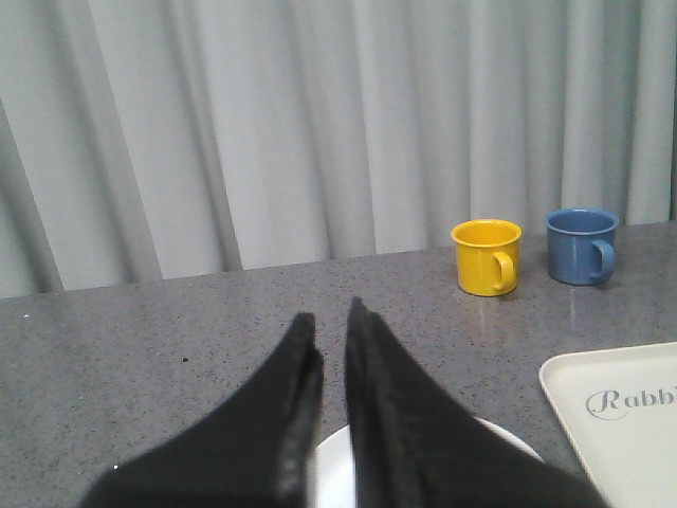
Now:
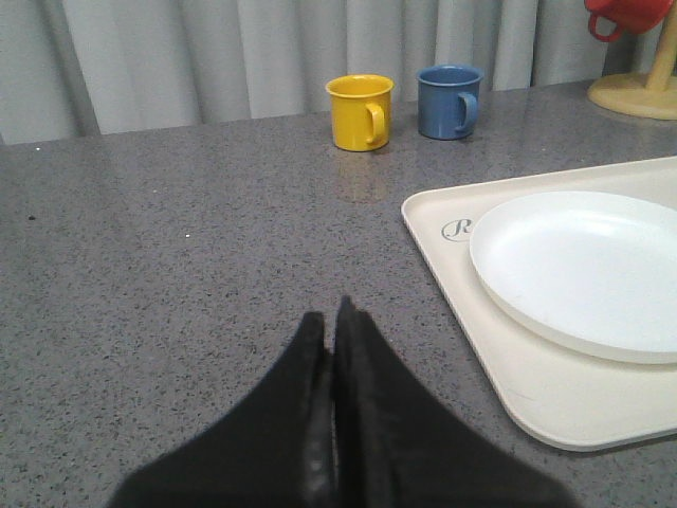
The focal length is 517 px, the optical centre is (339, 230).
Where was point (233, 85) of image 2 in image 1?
[360, 224]
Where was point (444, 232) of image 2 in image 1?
[589, 406]
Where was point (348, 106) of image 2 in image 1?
[475, 254]
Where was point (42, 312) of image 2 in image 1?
hidden
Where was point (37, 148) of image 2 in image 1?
[190, 283]
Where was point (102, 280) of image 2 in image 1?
hidden
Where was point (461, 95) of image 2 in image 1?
[596, 244]
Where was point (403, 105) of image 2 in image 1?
[530, 240]
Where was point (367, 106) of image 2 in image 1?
[495, 255]
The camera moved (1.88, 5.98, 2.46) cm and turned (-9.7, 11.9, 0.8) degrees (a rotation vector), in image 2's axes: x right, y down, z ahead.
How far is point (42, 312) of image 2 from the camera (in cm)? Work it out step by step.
Match in image 1: hidden, so can't triangulate
Estimated depth ≈ 38.1 cm
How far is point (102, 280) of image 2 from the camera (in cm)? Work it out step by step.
Match in image 1: hidden, so can't triangulate
Estimated depth ≈ 40.9 cm
